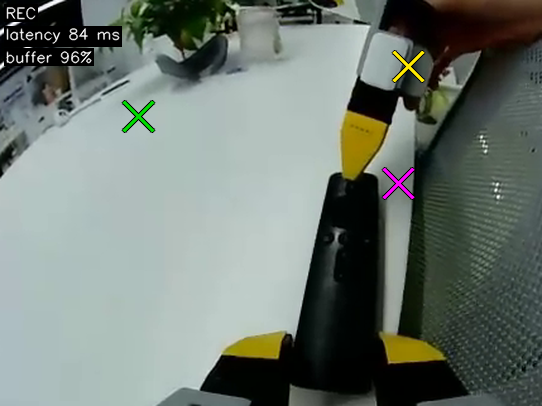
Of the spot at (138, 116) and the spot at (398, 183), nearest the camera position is the spot at (398, 183).
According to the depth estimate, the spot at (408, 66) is 11 cm from the camera.
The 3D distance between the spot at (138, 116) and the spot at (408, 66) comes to 47 cm.
